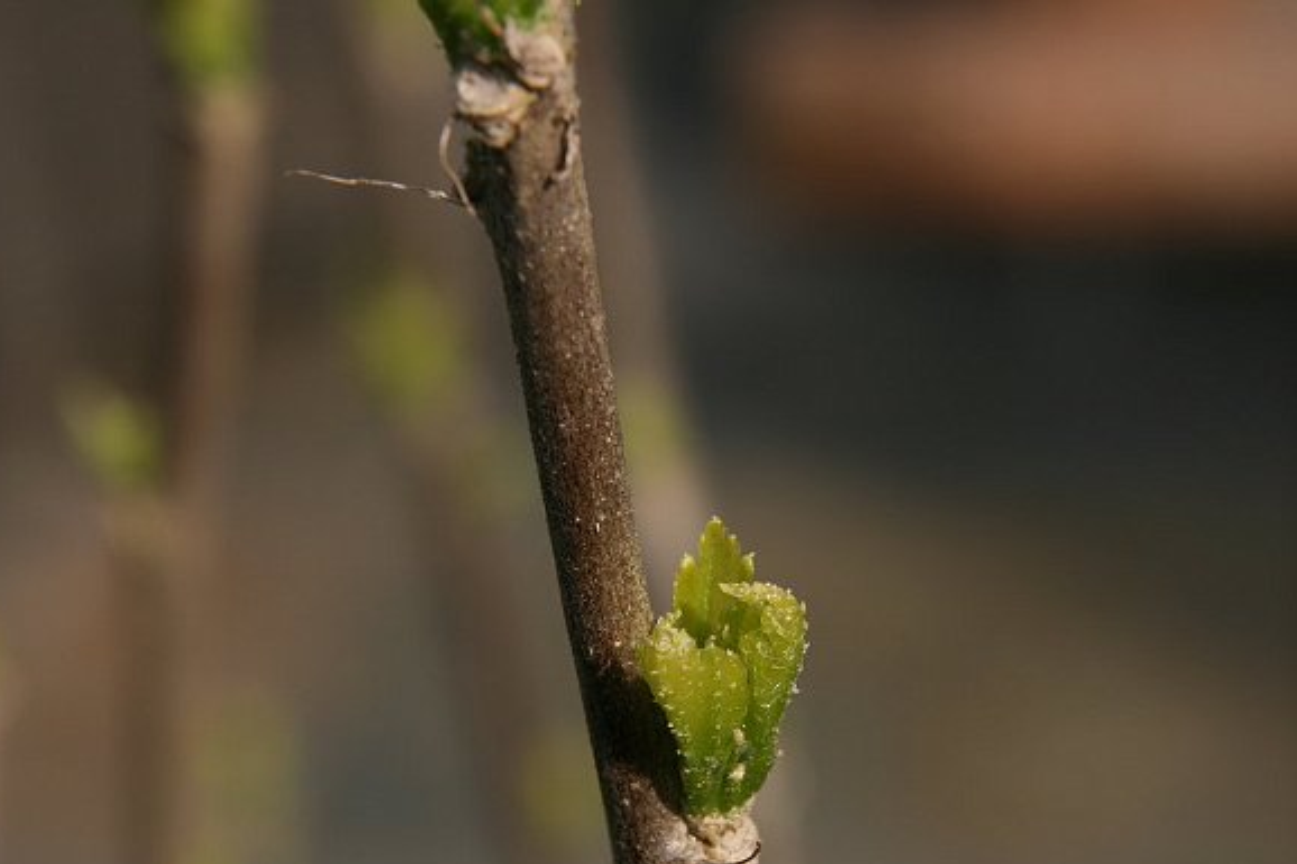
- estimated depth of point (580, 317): 12.5 cm
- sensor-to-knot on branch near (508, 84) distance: 11.9 cm
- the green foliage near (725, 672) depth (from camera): 13.4 cm
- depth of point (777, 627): 13.6 cm
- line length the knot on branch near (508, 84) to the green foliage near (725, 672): 2.9 cm
